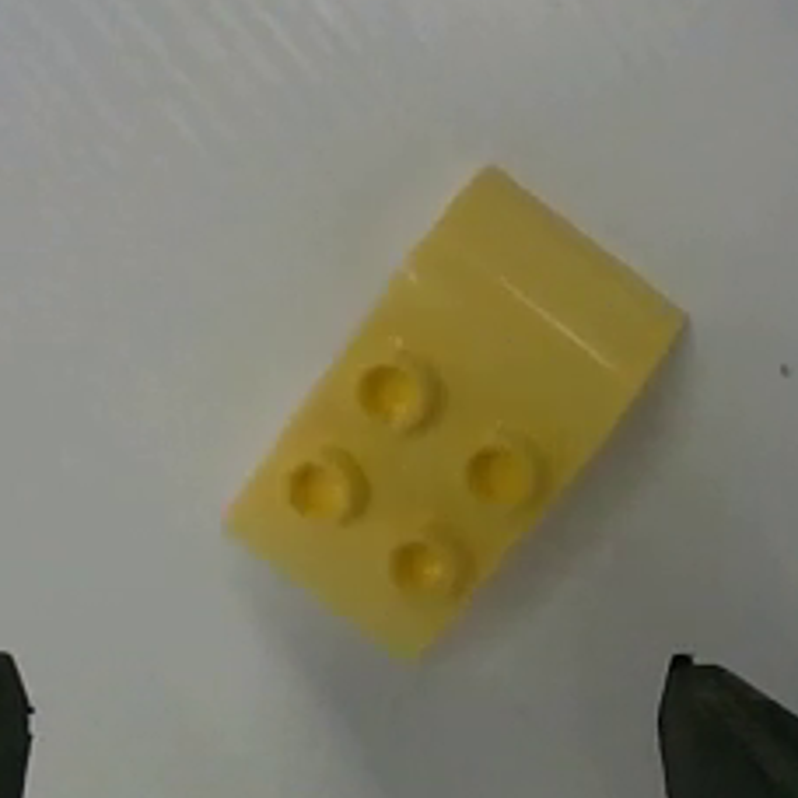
**Planning a pinch grasp on the yellow lego: how wide is it? Report lengths in centimeters. Number only.**
3.1

**Estimate how far from the lens the yellow lego is. Report lengths in centimeters. Number only.**
16.4

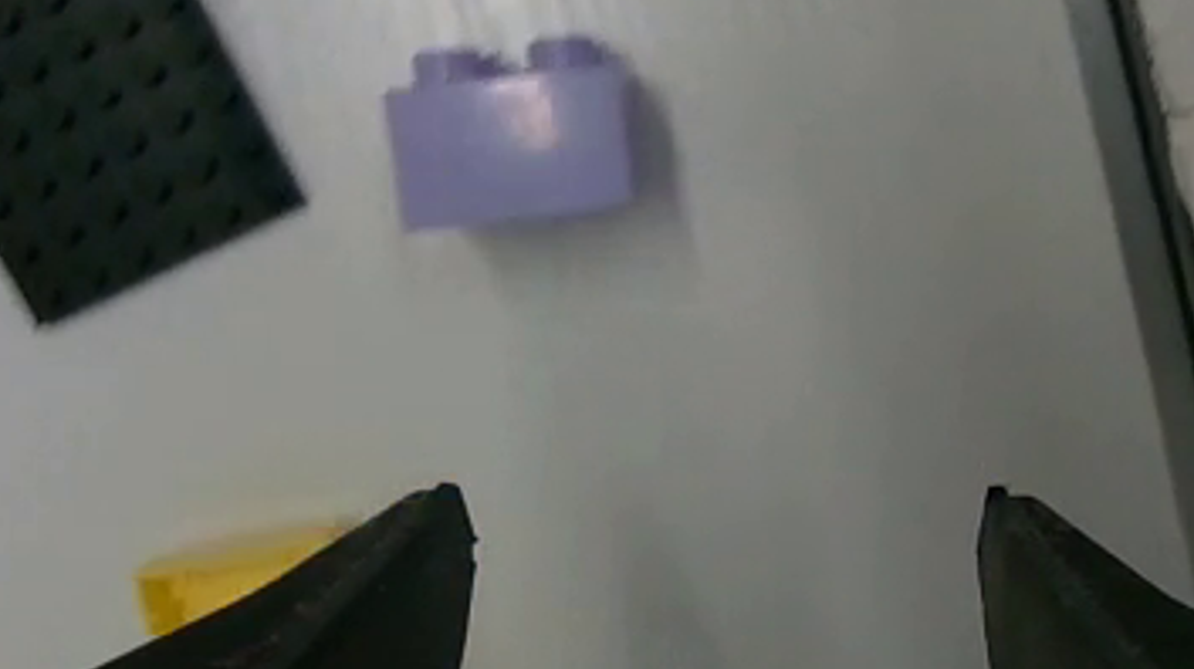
**Planning a pinch grasp on the lavender brick: how wide is it? Report lengths in centimeters. Number only.**
2.1

**Estimate how far from the lens the lavender brick is. Report lengths in centimeters. Number only.**
17.7

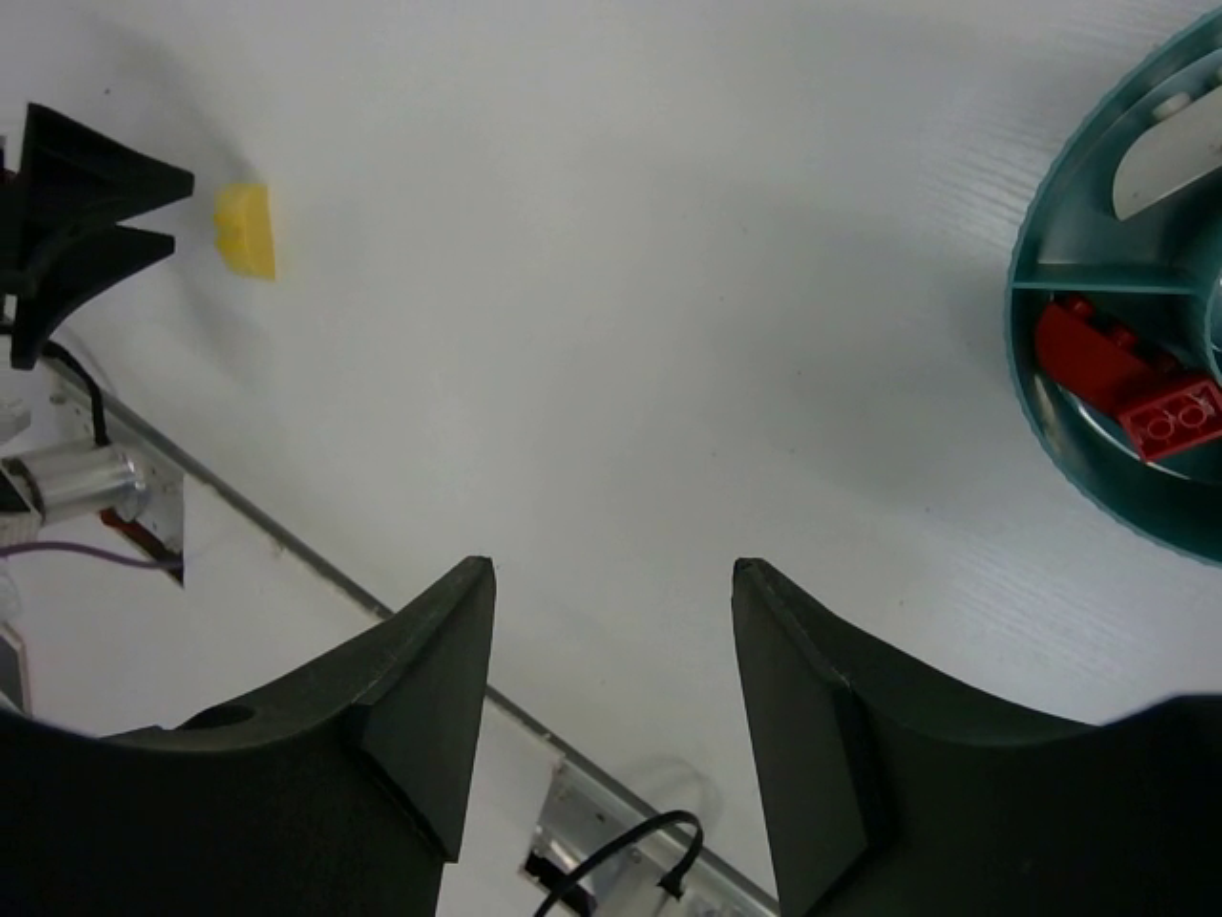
**Estimate how far from the lens the pale plate is. Report lengths in centimeters. Number only.**
21.0

